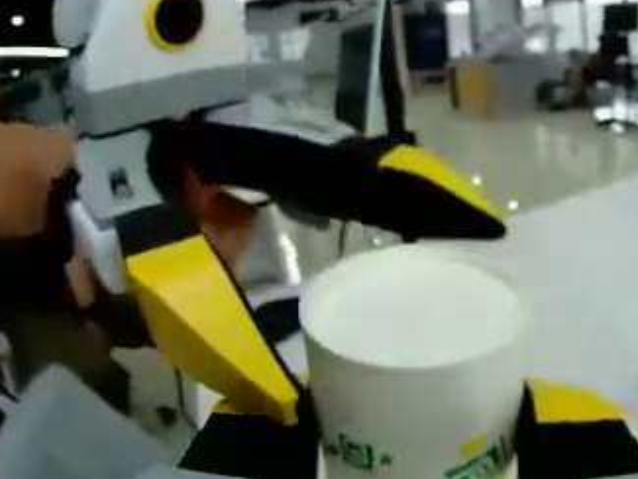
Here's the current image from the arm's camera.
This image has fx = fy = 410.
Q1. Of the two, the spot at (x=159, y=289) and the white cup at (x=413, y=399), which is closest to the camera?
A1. the white cup at (x=413, y=399)

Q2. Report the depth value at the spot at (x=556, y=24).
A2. about 435.0 cm

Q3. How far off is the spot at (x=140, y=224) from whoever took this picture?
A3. about 12.0 cm

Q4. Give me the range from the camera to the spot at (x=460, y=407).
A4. about 7.7 cm

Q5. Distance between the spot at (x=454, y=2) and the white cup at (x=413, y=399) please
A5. about 609.2 cm

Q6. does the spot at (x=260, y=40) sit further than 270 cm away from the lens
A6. yes

